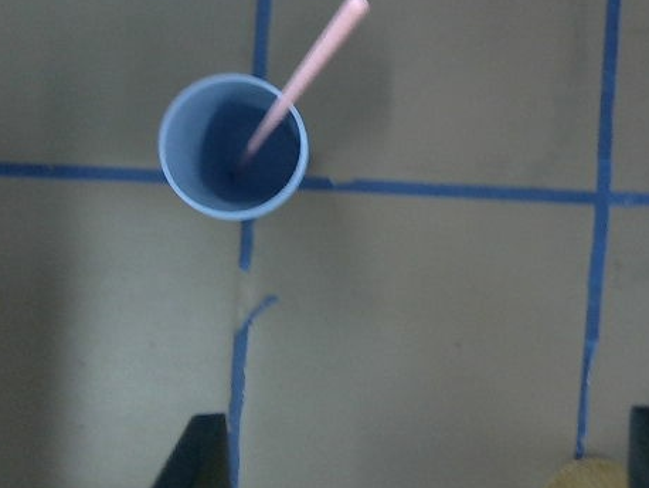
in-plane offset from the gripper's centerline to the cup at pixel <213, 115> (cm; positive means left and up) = (+11.6, +7.9)
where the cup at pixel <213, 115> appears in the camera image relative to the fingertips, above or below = above
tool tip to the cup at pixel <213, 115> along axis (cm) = 26.4
